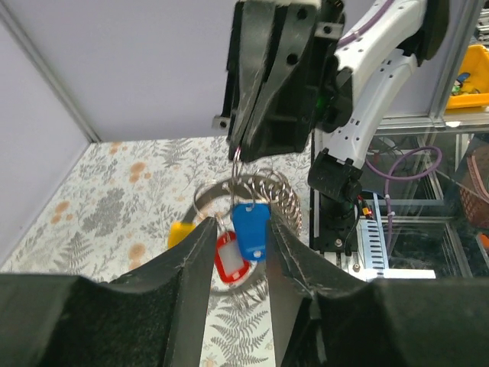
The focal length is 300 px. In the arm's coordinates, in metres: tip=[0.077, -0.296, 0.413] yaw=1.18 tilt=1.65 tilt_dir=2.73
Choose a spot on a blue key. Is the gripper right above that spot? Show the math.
Blue key: pixel (250, 229)
Where the gripper would land: (248, 256)
Error right in the image ≈ 0.003 m
Error up in the image ≈ 0.012 m
Image right, in the arm's axes = (cos(yaw), sin(yaw)) = (cos(1.18), sin(1.18)) = (0.381, 0.925)
Image up, in the arm's axes = (-sin(yaw), cos(yaw)) = (-0.925, 0.381)
Move = error right × image right + error up × image up = 0.003 × (0.381, 0.925) + 0.012 × (-0.925, 0.381) = (-0.010, 0.007) m
New position = tip + move = (0.077, -0.296) + (-0.010, 0.007) = (0.067, -0.289) m
Length of the move = √((-0.010)² + 0.007²) = 0.012 m
Lined up (within 0.02 m)? 0.012 < 0.02, so yes
